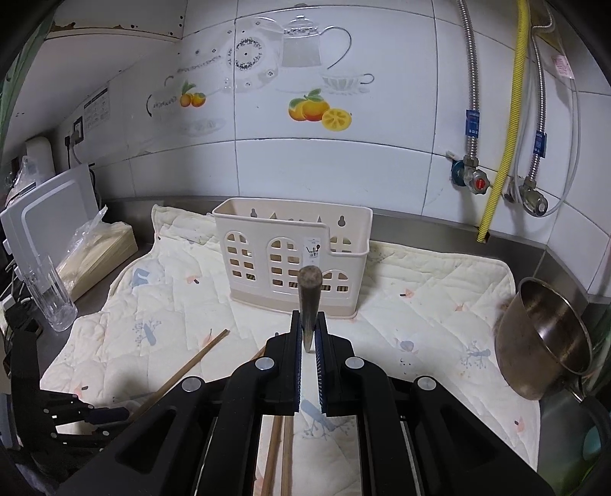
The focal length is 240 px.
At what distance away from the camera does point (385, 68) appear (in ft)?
0.81

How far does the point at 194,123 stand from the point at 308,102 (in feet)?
0.73

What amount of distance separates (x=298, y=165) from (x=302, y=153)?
22 millimetres

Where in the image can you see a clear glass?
(53,301)

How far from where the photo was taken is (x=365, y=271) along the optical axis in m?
0.39

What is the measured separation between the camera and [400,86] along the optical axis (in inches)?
10.16

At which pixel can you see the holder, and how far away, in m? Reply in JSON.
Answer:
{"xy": [289, 252], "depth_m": 0.272}

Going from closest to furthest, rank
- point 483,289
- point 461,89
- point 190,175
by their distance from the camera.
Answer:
1. point 461,89
2. point 483,289
3. point 190,175

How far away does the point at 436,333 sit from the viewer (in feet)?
0.94

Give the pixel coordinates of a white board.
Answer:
(46, 213)

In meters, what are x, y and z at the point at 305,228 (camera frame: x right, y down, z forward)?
(0.001, -0.033, 0.250)

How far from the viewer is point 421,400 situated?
0.170 ft

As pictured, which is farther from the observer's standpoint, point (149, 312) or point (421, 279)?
point (421, 279)

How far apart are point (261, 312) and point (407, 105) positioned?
379mm

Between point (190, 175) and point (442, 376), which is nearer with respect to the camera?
point (442, 376)

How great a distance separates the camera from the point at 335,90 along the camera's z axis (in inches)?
11.30

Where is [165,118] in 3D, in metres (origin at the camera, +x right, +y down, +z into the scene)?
(-0.289, -0.292, 0.359)

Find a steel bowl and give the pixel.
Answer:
(543, 343)

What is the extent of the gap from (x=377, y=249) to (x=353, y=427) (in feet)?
0.89

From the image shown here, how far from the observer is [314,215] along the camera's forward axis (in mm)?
308

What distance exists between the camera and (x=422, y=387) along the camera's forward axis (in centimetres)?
5.6
